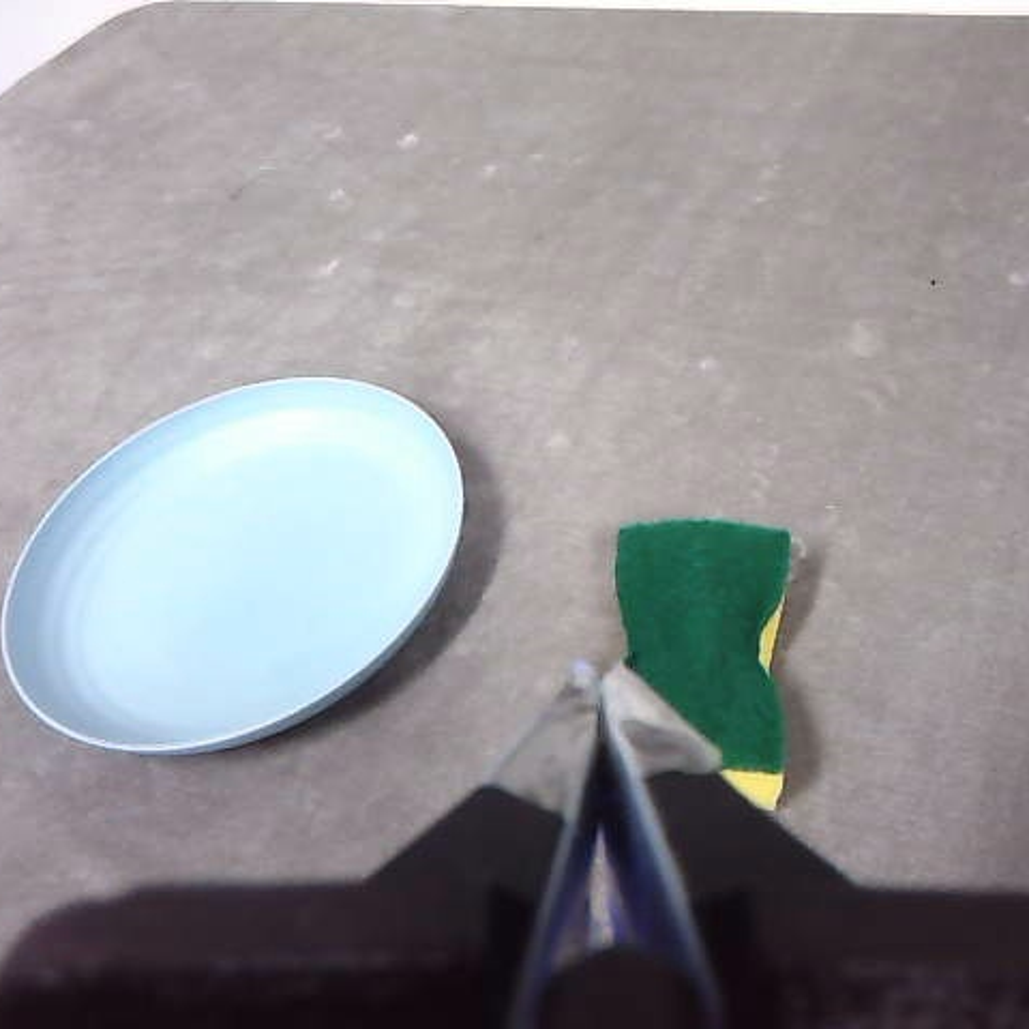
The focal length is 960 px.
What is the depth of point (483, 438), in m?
0.473
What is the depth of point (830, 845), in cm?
32.1
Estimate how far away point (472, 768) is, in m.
0.361
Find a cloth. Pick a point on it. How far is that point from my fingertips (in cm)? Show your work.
Where the fingertips would meet: at (601, 698), depth ~ 13.4 cm
Cloth: at (704, 622), depth ~ 34.3 cm
Forward = object depth - fingertip depth = 34.3 - 13.4 = 20.9 cm
Right of the fingertips ~ 3.6 cm
Down from the fingertips ~ 1.4 cm
Straight-line distance = sqrt(forward**2 + right**2 + down**2) = sqrt(20.9**2 + 3.6**2 + 1.4**2) = 21.3 cm
